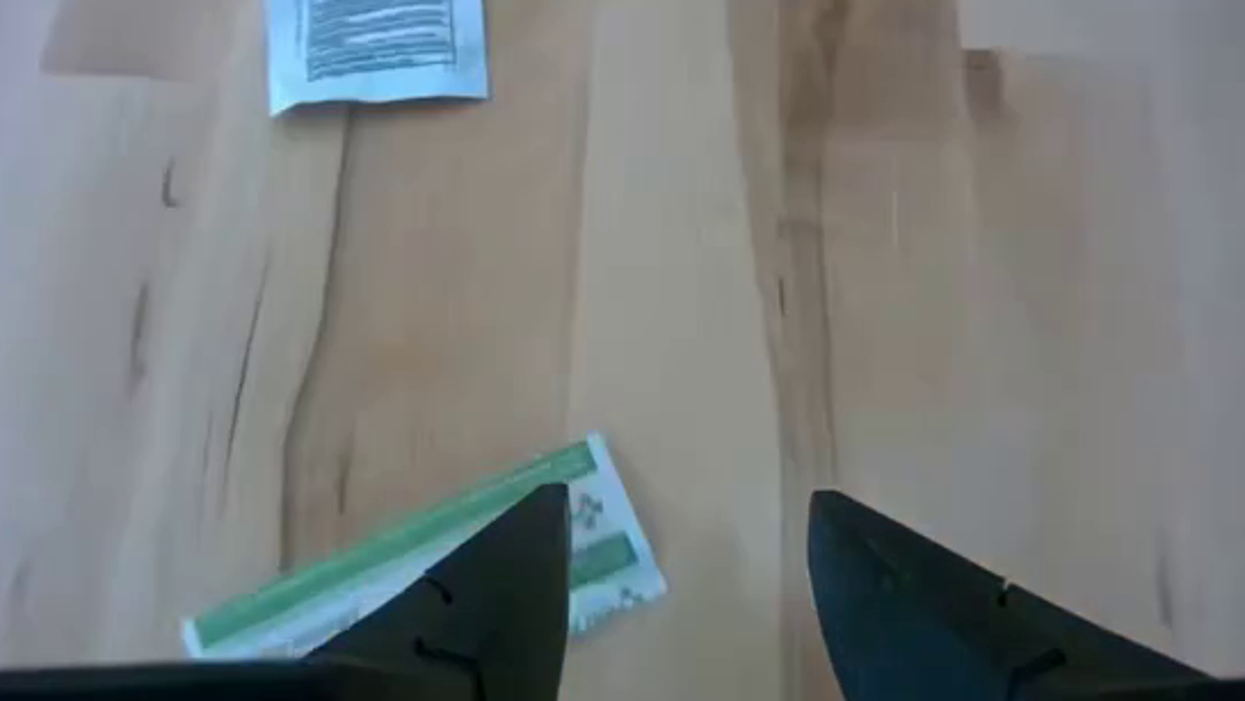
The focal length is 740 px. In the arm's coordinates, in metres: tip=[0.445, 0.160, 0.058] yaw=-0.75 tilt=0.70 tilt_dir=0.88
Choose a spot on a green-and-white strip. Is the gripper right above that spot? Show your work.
Green-and-white strip: pixel (275, 622)
Going straight down, the gripper lands at: (692, 553)
Error right in the picture ≈ -0.080 m
Error up in the picture ≈ -0.012 m
Picture right, in the arm's axes = (cos(yaw), sin(yaw)) = (cos(-0.75), sin(-0.75)) = (0.732, -0.682)
Picture up, in the arm's axes = (-sin(yaw), cos(yaw)) = (0.682, 0.732)
Move = error right × picture right + error up × picture up = -0.080 × (0.732, -0.682) + (-0.012) × (0.682, 0.732) = (-0.067, 0.046) m
Goal = tip + move = (0.445, 0.160) + (-0.067, 0.046) = (0.378, 0.206) m
Length of the move = √((-0.067)² + 0.046²) = 0.081 m
Lined up (within 0.02 m)? 0.081 ≥ 0.02, so no
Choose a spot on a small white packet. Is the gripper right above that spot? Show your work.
Small white packet: pixel (378, 33)
Going straight down, the gripper lands at: (692, 553)
Error right in the picture ≈ -0.070 m
Error up in the picture ≈ 0.121 m
Picture right, in the arm's axes = (cos(yaw), sin(yaw)) = (cos(-0.75), sin(-0.75)) = (0.732, -0.682)
Picture up, in the arm's axes = (-sin(yaw), cos(yaw)) = (0.682, 0.732)
Move = error right × picture right + error up × picture up = -0.070 × (0.732, -0.682) + 0.121 × (0.682, 0.732) = (0.031, 0.136) m
Goal = tip + move = (0.445, 0.160) + (0.031, 0.136) = (0.476, 0.296) m
Length of the move = √(0.031² + 0.136²) = 0.139 m
Lined up (within 0.02 m)? 0.139 ≥ 0.02, so no
